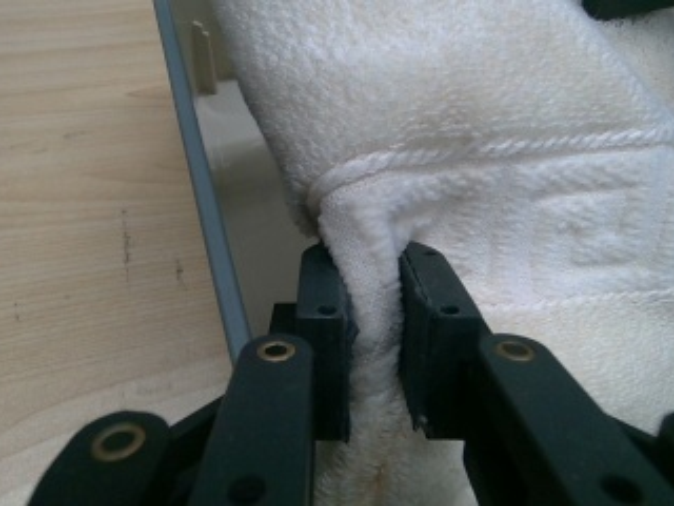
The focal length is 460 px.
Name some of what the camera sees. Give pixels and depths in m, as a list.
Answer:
- towel (466, 159): 0.109 m

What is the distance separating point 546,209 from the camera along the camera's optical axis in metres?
0.118

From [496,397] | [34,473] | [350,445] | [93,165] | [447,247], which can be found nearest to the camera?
[496,397]

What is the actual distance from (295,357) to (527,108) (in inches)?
3.46

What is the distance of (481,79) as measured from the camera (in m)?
0.113

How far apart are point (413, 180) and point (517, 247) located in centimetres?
3.6

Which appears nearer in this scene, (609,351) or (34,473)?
(609,351)

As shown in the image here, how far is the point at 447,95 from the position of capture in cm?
10.7

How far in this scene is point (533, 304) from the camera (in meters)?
0.118

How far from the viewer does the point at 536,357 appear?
6.9cm

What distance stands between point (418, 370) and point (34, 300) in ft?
0.550

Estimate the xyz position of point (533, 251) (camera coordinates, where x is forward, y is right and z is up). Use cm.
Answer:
(11.9, 5.0, 0.0)

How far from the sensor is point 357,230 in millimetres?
93

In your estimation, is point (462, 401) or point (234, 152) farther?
point (234, 152)

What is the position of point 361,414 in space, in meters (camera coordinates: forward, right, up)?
(0.091, 0.005, -0.032)

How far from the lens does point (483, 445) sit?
0.073m

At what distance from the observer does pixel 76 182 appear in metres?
0.213

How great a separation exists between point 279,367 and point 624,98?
4.60 inches
